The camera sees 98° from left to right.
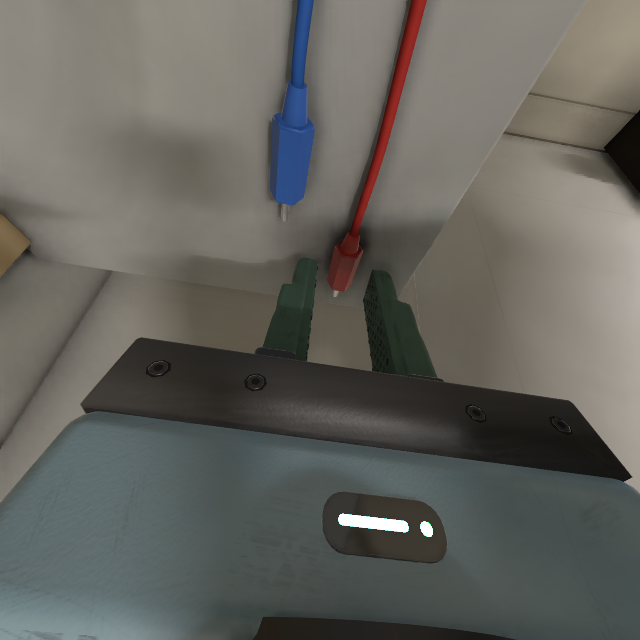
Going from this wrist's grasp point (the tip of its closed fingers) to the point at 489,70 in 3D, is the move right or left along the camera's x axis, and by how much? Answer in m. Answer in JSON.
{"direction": "right", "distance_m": 0.040}

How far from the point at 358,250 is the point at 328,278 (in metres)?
0.03

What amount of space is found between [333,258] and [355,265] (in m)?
0.01

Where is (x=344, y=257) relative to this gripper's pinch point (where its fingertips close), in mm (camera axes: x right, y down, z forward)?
(1, -10, -10)

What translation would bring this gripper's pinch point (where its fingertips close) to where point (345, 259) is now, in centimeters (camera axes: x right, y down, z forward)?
(0.1, -0.9, -0.9)

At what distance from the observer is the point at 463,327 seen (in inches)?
17.05

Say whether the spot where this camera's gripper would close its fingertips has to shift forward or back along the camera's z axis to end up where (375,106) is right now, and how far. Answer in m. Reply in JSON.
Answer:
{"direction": "back", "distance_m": 0.056}

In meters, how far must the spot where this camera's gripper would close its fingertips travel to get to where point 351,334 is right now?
0.12

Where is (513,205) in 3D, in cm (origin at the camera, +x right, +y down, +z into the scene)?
(43.2, -25.6, 61.6)

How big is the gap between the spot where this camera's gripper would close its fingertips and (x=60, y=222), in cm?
16.4

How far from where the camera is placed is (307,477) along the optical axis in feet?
0.15

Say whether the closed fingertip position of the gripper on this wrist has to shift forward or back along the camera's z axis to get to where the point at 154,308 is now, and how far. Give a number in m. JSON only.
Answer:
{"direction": "forward", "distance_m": 0.099}

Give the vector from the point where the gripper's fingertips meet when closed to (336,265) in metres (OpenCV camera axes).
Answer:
(-0.003, -0.008, -0.002)

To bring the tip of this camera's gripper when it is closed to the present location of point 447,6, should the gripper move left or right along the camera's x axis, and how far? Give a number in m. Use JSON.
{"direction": "right", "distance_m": 0.022}

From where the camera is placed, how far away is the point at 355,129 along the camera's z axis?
0.10 m

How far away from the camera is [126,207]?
0.471 feet

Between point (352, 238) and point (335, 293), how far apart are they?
0.05 m

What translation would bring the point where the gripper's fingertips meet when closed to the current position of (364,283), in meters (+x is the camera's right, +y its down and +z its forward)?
(0.017, -0.002, 0.026)

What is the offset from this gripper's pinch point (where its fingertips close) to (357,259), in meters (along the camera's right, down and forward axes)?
(0.008, -0.010, -0.007)

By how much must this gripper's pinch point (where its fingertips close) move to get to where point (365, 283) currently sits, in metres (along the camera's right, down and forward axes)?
(0.017, -0.002, 0.026)
